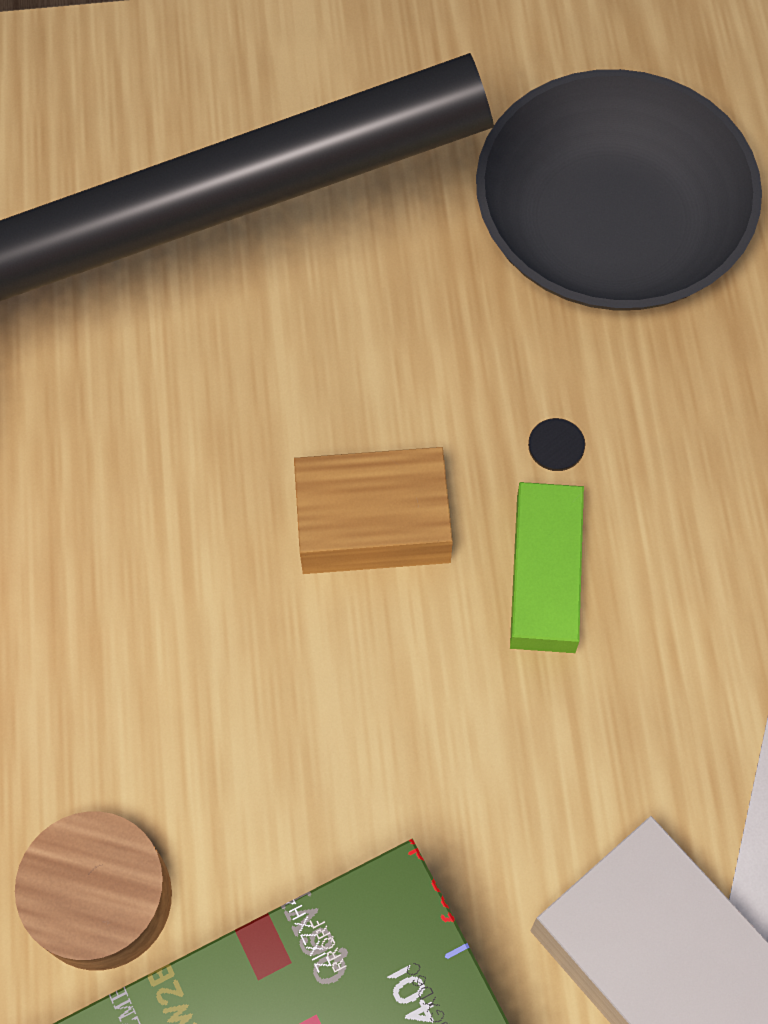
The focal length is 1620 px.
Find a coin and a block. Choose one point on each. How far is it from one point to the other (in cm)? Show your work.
Coin: at (556, 444), depth ≈ 53.9 cm
Block: at (373, 510), depth ≈ 51.1 cm
Offset across the image ≈ 6.5 cm
Depth offset = 53.9 - 51.1 = 2.8 cm
Total distance = √(offset across the image² + depth offset²) = √(6.5² + 2.8²) = 7.1 cm
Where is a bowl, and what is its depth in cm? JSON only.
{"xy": [618, 189], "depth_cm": 57.7}
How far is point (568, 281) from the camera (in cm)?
55.8
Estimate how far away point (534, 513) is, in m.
0.518
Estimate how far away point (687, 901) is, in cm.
45.6
